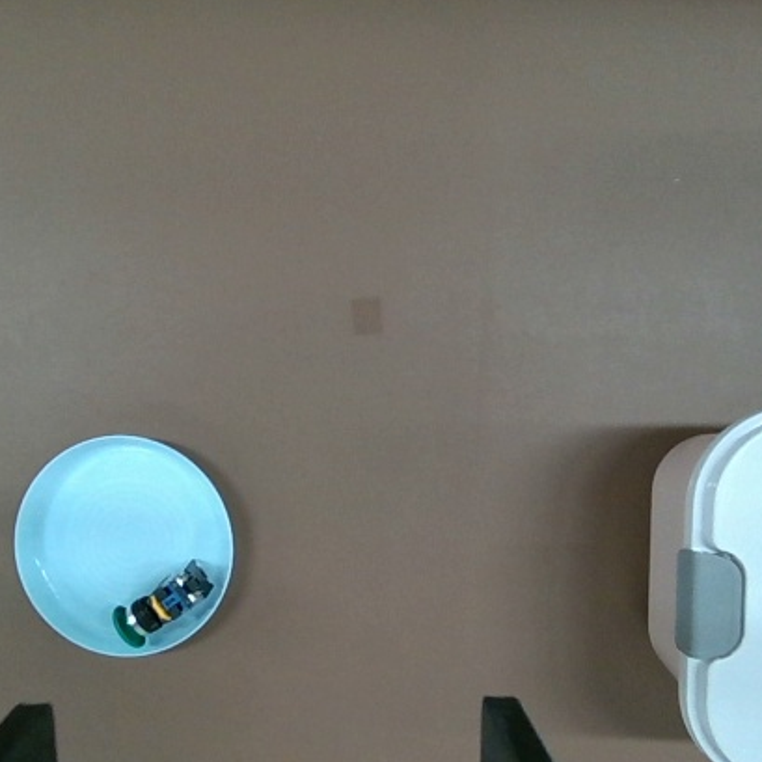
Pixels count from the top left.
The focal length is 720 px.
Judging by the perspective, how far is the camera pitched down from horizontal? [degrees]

88

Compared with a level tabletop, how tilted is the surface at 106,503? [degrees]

2

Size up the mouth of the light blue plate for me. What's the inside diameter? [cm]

17

